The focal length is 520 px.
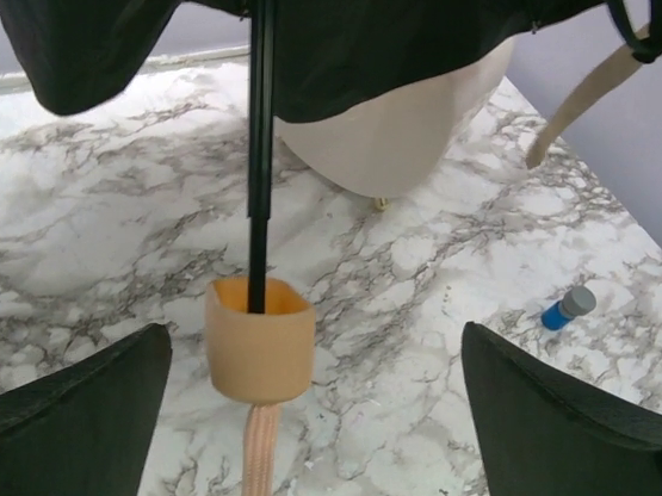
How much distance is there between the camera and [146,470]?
0.43m

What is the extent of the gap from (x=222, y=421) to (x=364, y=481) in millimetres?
141

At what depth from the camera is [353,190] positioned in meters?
0.63

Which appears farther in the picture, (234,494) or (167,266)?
(167,266)

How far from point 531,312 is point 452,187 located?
7.86 inches

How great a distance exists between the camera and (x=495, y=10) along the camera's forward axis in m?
0.30

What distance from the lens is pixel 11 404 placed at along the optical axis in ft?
0.29

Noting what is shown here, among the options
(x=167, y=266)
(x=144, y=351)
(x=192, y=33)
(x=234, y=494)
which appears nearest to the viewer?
(x=144, y=351)

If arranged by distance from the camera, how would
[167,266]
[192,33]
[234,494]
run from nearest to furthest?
[234,494], [167,266], [192,33]

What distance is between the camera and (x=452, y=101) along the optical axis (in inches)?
18.77

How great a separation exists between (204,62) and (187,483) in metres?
0.55

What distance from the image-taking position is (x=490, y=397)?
120mm

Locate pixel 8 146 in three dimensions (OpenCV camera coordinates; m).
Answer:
(-0.352, -0.111, 0.571)

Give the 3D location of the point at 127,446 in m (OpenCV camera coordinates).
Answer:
(-0.046, 0.045, 0.116)

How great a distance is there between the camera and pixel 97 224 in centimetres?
54.4

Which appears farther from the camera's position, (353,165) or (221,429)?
(353,165)

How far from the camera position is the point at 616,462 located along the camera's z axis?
0.07 m

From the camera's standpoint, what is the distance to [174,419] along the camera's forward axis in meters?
0.46

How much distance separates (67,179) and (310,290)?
0.954 feet

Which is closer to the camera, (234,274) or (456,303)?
(234,274)

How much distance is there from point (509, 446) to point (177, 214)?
1.708 feet

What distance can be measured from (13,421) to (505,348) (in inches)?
3.82

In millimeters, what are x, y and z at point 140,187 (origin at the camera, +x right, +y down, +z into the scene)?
(-213, -67, 584)
